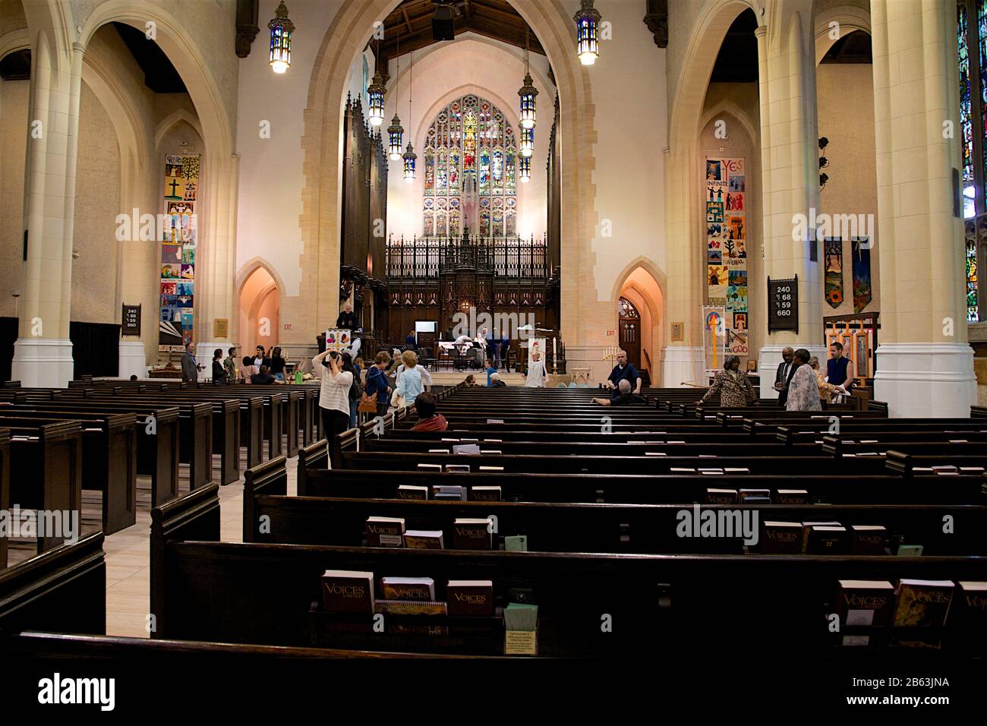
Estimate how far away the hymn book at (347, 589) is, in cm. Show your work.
Endpoints: (321, 592), (374, 592)
Physical span ≈ 14.3 cm
Span in pixels = 374 - 321 = 53 px
Focal length ≈ 610 px
Depth = focal length · physical span / span in pixels = 610 · 14.3 / 53 = 164.6 cm
